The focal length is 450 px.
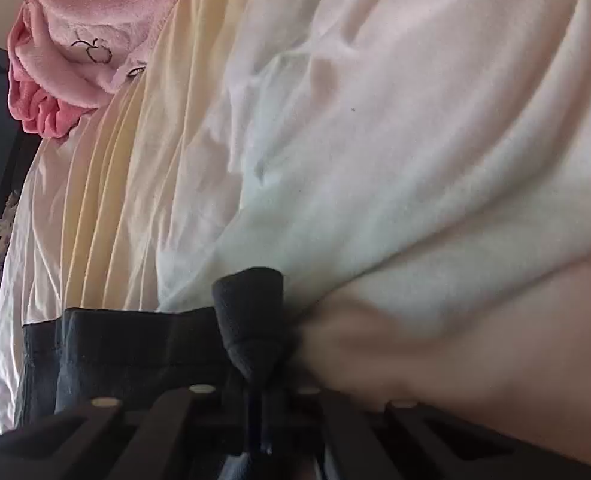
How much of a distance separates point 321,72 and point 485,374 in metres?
0.119

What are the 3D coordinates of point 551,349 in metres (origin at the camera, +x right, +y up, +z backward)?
(0.057, -0.023, -0.085)

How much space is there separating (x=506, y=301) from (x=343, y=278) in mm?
52

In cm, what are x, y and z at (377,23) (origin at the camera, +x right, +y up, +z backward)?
(2.9, 7.4, -13.8)

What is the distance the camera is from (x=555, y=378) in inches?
3.26

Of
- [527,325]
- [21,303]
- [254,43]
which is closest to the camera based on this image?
[527,325]

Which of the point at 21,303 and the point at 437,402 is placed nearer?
the point at 437,402

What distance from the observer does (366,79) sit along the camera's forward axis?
0.140 m

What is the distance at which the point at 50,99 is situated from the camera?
1.612 feet

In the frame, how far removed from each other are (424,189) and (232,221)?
0.099 m

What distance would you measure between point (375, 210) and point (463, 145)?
33 mm

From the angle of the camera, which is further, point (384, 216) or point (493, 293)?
point (384, 216)

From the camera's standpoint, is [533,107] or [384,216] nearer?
[533,107]

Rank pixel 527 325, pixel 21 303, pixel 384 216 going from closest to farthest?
pixel 527 325 → pixel 384 216 → pixel 21 303

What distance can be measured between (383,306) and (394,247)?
1.7cm

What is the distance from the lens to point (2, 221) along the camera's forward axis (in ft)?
4.039

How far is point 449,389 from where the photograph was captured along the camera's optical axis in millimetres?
103

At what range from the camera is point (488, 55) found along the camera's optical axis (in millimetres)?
105

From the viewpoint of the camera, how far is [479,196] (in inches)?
4.12

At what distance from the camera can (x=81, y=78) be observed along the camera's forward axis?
0.457 metres

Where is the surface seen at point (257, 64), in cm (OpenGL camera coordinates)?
(-1.7, 8.6, -20.5)

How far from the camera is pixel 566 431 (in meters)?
0.077

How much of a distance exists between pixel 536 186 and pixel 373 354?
2.50 inches
